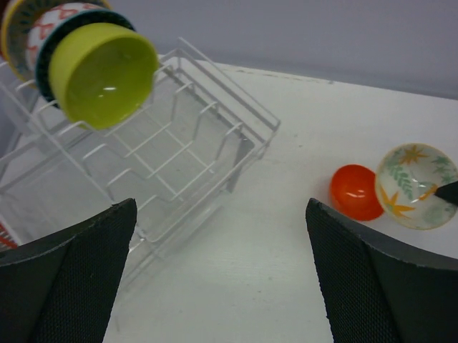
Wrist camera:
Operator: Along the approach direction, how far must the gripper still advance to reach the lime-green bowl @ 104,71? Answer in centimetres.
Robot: about 19.2 cm
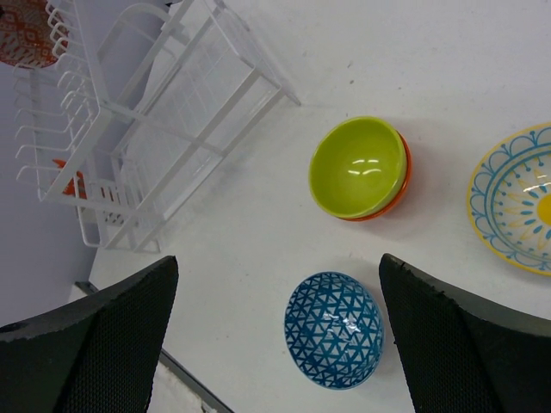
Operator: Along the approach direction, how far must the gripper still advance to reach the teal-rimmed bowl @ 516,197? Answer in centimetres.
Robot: about 11.8 cm
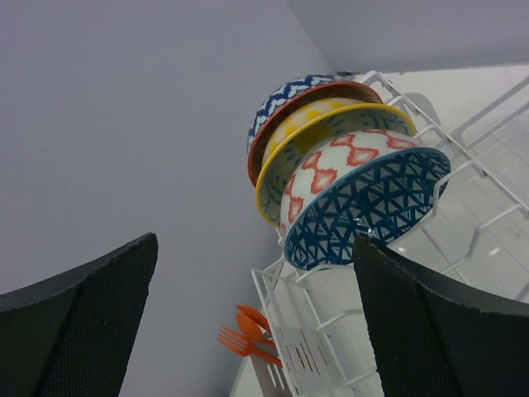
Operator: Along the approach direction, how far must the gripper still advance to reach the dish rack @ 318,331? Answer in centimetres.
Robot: about 9.1 cm
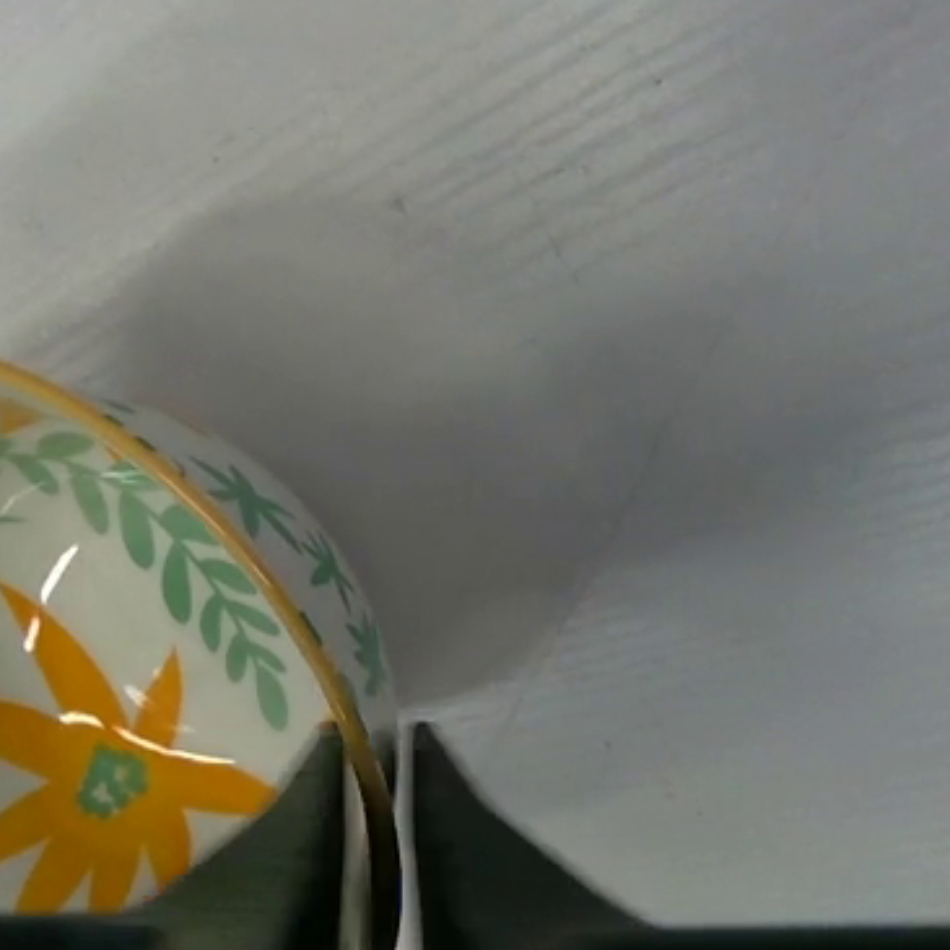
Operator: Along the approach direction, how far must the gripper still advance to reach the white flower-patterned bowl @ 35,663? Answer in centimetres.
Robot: about 2.8 cm
